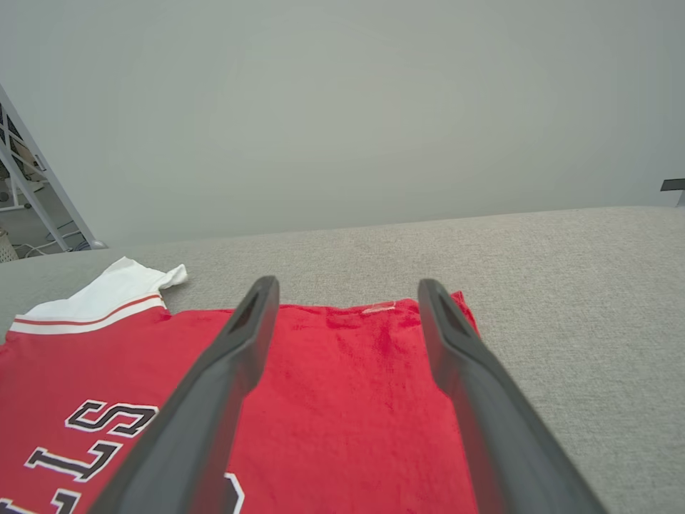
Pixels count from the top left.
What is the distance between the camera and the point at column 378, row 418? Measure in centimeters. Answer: 21.2 cm
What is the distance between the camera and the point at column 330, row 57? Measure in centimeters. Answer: 51.4 cm
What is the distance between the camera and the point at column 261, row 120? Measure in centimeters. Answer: 58.5 cm
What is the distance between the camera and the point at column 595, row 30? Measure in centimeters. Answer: 45.1 cm
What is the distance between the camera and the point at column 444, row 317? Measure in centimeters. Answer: 8.9 cm
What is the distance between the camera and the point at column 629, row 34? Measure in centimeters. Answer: 44.8 cm
